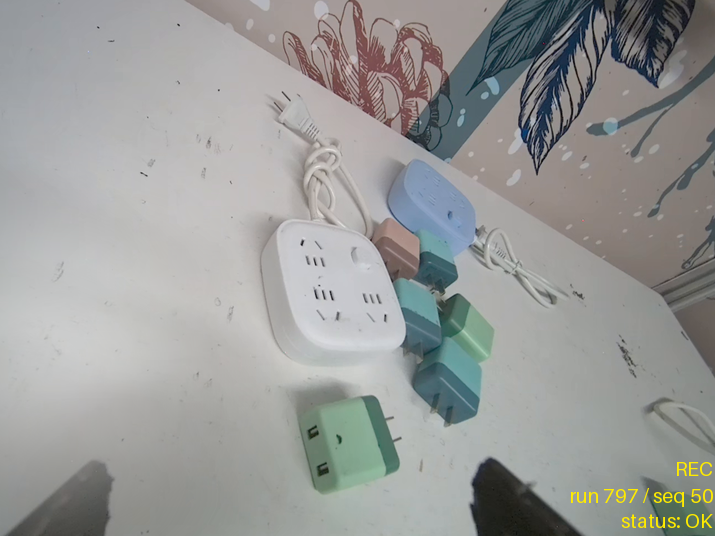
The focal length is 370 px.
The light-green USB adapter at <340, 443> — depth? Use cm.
I'd estimate 20.3 centimeters.
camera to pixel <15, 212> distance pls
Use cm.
17.7 centimeters or so.
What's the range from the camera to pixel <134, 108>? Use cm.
27.1 centimeters, roughly.
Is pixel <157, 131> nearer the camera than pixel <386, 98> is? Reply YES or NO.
YES
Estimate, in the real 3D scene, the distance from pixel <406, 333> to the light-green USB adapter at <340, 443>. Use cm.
Straight line: 11.4 centimeters.
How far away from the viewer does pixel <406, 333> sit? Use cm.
Its depth is about 30.0 centimeters.
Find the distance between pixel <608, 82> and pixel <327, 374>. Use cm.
They're about 56.3 centimeters apart.
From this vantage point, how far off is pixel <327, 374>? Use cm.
Close to 25.3 centimeters.
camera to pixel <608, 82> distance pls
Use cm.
I'd estimate 57.3 centimeters.
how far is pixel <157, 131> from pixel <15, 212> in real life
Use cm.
Close to 12.4 centimeters.
